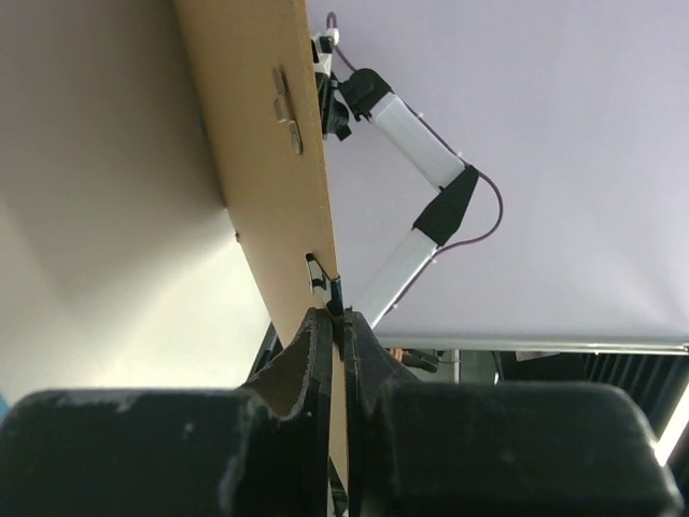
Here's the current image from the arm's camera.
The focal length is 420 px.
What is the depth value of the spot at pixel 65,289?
0.272 m
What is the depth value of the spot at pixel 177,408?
0.033 m
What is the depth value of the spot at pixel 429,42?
0.754 m
